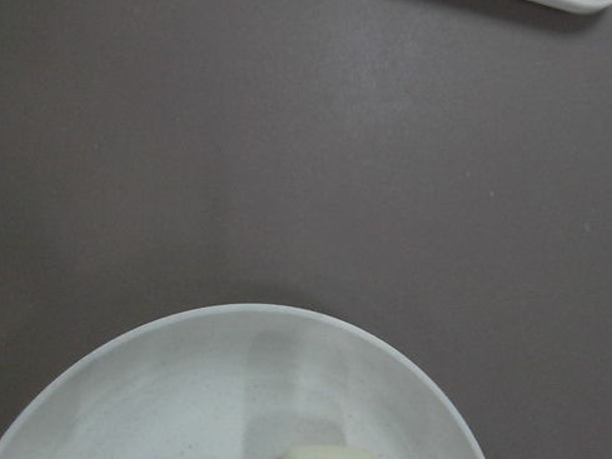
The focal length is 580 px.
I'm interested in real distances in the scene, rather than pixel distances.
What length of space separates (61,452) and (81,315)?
5.0cm

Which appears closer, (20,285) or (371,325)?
(20,285)

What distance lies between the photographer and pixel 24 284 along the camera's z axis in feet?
0.73

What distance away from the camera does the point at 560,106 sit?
29.5 cm

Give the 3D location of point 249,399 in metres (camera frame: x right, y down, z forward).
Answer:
(-0.022, 0.067, 0.228)

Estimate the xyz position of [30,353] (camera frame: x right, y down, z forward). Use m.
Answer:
(-0.104, 0.047, 0.217)

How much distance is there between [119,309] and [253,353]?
0.06 m

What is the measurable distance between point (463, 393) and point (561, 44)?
0.18 metres

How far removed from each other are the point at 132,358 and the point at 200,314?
0.096 ft

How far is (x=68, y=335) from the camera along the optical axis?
22.1 centimetres

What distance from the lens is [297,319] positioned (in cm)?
21.7

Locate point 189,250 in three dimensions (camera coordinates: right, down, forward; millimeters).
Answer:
(-48, 9, 239)

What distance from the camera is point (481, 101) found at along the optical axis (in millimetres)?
285

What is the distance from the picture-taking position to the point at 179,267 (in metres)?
0.24

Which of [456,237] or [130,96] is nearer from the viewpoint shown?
[130,96]

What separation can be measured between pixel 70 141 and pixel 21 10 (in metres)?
0.06

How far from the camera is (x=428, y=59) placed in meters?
0.28

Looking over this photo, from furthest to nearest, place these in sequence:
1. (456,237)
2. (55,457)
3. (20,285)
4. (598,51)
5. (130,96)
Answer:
(598,51), (456,237), (130,96), (20,285), (55,457)

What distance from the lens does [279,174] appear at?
0.835 feet

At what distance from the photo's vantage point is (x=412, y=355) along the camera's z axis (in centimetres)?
25.1

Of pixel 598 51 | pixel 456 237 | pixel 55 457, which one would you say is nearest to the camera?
pixel 55 457

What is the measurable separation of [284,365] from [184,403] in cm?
4.1

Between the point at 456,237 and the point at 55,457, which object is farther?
the point at 456,237
